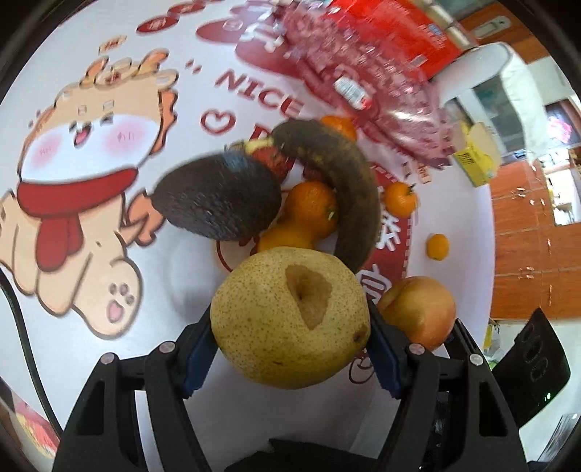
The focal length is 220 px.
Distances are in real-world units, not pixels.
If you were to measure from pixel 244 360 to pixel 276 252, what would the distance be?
0.150 ft

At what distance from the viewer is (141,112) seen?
0.135 metres

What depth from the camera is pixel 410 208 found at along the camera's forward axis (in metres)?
0.211

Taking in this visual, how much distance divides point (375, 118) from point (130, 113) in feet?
0.945

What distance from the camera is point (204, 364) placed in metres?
0.078

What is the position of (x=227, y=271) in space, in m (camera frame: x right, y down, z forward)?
(-0.044, 0.018, 0.156)

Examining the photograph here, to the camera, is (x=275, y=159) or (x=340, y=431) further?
(x=340, y=431)

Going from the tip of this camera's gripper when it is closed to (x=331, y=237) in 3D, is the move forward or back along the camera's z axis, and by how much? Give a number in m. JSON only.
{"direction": "forward", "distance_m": 0.065}

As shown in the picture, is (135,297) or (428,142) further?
(428,142)

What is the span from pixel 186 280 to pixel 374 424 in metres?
0.272

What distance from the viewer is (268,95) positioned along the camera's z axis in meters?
0.189

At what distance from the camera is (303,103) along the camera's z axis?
0.205 m

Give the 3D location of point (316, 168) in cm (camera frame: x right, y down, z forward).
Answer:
(2.0, -5.7, 15.6)

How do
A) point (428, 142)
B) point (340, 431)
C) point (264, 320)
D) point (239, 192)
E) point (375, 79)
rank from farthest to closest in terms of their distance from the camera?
point (375, 79) → point (428, 142) → point (340, 431) → point (239, 192) → point (264, 320)

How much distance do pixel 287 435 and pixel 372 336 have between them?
15.6 cm

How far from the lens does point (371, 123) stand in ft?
0.476

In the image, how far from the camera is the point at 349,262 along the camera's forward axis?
6.24 inches

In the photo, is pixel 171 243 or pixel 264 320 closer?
pixel 264 320

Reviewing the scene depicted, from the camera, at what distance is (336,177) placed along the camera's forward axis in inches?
5.81

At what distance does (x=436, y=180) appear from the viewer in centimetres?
30.4

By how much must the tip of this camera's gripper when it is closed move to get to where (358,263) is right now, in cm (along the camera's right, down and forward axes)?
(5.1, -2.2, 2.6)

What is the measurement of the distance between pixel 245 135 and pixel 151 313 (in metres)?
0.160

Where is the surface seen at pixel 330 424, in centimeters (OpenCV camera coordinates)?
(4.3, 18.3, 17.3)

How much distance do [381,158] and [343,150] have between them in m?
0.137

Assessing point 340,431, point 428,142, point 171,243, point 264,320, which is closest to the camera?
point 264,320

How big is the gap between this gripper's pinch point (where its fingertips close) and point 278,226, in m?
0.056

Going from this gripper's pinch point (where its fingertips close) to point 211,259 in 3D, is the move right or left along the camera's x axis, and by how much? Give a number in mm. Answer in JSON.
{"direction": "left", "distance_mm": 55}
